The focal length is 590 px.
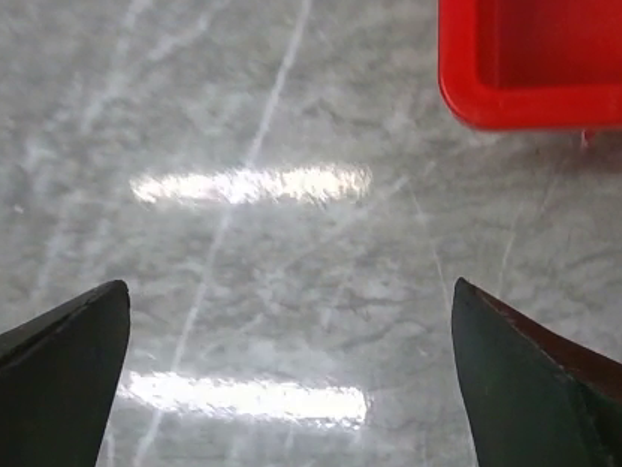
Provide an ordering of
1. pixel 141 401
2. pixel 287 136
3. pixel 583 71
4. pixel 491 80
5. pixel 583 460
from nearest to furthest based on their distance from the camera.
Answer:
pixel 583 460
pixel 491 80
pixel 583 71
pixel 287 136
pixel 141 401

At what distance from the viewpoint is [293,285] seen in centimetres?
31.2

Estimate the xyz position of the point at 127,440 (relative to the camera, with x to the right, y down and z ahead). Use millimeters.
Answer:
(-107, 120, 341)

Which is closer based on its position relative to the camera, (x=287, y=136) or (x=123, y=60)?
(x=287, y=136)

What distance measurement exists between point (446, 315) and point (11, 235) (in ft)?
0.895

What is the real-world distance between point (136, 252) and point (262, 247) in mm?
79

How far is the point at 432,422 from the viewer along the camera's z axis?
0.289 meters

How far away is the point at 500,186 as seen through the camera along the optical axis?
28.2 centimetres

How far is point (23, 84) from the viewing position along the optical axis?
371mm

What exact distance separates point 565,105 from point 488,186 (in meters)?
0.086

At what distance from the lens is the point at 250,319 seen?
32.0 cm

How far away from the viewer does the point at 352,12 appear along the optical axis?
0.306m

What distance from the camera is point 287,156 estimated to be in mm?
315

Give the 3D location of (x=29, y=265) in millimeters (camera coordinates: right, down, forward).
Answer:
(-177, 20, 367)

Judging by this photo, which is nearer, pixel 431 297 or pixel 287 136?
pixel 431 297

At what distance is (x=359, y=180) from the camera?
303mm

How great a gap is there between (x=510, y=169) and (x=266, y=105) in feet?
0.432

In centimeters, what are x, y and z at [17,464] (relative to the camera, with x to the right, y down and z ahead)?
(-4.7, 3.7, 9.4)

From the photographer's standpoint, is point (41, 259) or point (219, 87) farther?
point (41, 259)

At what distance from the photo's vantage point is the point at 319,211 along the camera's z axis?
0.309m

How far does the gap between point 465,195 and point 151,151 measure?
179mm

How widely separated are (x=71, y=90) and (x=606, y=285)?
0.318 metres

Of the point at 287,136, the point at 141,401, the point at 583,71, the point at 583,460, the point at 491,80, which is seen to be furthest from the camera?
the point at 141,401
